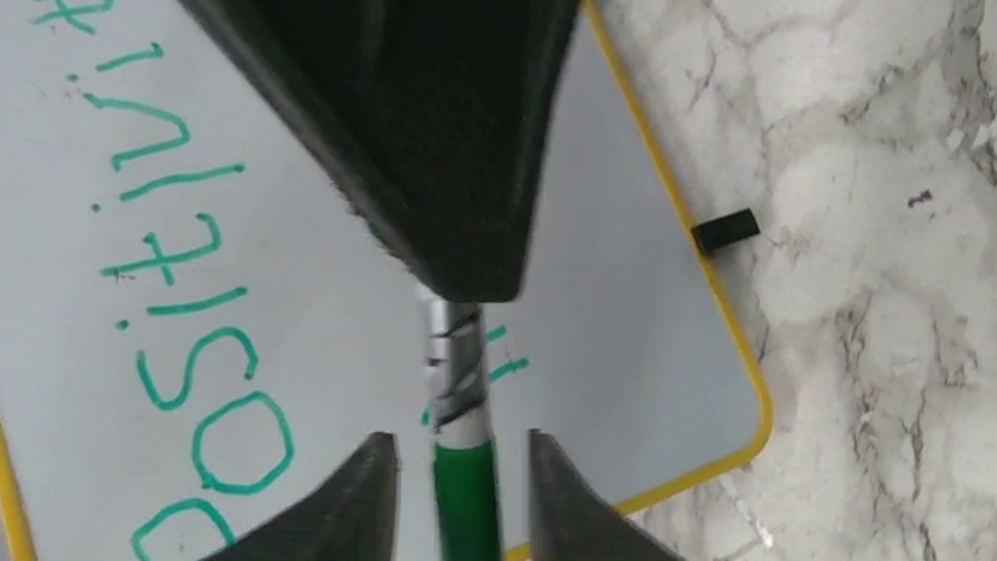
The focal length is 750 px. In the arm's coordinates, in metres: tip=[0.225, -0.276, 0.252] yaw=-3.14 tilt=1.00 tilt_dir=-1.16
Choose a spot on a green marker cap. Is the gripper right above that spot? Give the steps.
Green marker cap: at (467, 508)
Where the gripper would land: (710, 406)
Error right in the image ~ 0.013 m (measured in the arm's xy plane; from this camera angle, the point appears left of the landing spot)
Error up in the image ~ -0.007 m
Image right, in the arm's axes = (cos(yaw), sin(yaw)) = (cos(-3.14), sin(-3.14)) = (-1.000, -0.002)
Image up, in the arm's axes = (-sin(yaw), cos(yaw)) = (0.002, -1.000)
Move = error right * image right + error up * image up = 0.013 * (-1.000, -0.002) + (-0.007) * (0.002, -1.000) = (-0.013, 0.007) m
Goal = tip + move = (0.225, -0.276) + (-0.013, 0.007) = (0.212, -0.269) m
Length of the move = sqrt((-0.013)**2 + 0.007**2) = 0.015 m
Lined up (within 0.02 m)? 0.015 < 0.02, so yes
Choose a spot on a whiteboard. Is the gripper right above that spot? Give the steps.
Whiteboard: at (183, 307)
Where the gripper would land: (710, 406)
Error right in the image ~ -0.140 m
Error up in the image ~ 0.037 m
Image right, in the arm's axes = (cos(yaw), sin(yaw)) = (cos(-3.14), sin(-3.14)) = (-1.000, -0.002)
Image up, in the arm's axes = (-sin(yaw), cos(yaw)) = (0.002, -1.000)
Move = error right * image right + error up * image up = -0.140 * (-1.000, -0.002) + 0.037 * (0.002, -1.000) = (0.140, -0.037) m
Goal = tip + move = (0.225, -0.276) + (0.140, -0.037) = (0.365, -0.313) m
Length of the move = sqrt(0.140**2 + (-0.037)**2) = 0.145 m
Lined up (within 0.02 m)? 0.145 >= 0.02, so no
